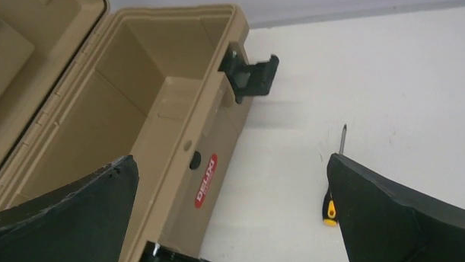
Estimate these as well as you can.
Relative to the tan bin located at (62, 84), is the screwdriver located at (329, 219) on the left or the right in the image? -> Right
If the camera-carrying gripper advances 200 millimetres, do the fingertips stop short of the point even with the screwdriver located at (329, 219)? (Y/N) -> N
